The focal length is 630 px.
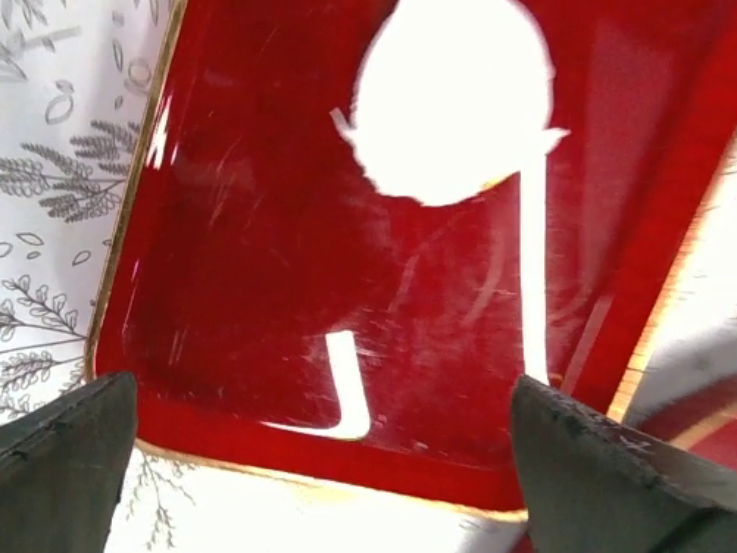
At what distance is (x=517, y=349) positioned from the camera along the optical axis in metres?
0.219

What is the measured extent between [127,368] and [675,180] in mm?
184

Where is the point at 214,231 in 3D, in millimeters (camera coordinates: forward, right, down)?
(183, -45, -13)

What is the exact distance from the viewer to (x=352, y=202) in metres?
0.192

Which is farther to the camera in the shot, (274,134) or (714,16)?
(714,16)

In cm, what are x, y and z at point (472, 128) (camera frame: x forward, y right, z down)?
(19.7, 3.1, -4.5)

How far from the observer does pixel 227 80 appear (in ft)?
0.573

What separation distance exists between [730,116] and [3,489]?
0.711 ft

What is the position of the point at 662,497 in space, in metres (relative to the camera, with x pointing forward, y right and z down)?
(0.079, 0.036, 0.027)

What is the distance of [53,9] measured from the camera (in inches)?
6.27

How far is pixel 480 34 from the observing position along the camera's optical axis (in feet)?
0.627

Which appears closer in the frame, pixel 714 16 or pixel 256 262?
pixel 256 262

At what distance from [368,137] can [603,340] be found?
0.107 meters

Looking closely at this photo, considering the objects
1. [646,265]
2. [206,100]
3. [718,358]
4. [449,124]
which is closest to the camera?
[206,100]

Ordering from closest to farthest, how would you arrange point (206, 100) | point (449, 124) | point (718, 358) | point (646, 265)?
1. point (206, 100)
2. point (449, 124)
3. point (646, 265)
4. point (718, 358)

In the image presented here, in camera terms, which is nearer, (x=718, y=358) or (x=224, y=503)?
(x=224, y=503)

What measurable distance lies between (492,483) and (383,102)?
0.133m

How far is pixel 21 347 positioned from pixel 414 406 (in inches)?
4.89

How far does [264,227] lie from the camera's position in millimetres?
187

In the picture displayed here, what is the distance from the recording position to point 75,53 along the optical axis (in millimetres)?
163

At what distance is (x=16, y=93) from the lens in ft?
0.529

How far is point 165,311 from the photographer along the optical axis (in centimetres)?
18.5

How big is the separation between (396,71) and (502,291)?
7.8 centimetres
